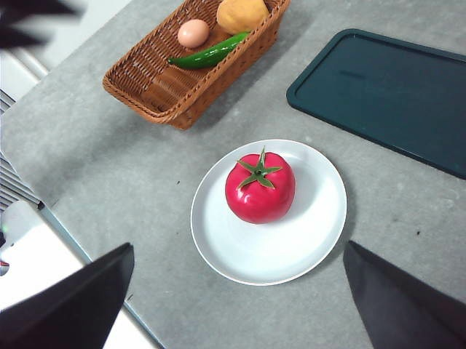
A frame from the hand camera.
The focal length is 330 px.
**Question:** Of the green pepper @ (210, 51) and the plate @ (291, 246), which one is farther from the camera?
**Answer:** green pepper

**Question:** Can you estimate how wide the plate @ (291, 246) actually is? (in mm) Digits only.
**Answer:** 184

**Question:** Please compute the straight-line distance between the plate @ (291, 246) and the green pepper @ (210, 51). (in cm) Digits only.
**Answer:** 33.8

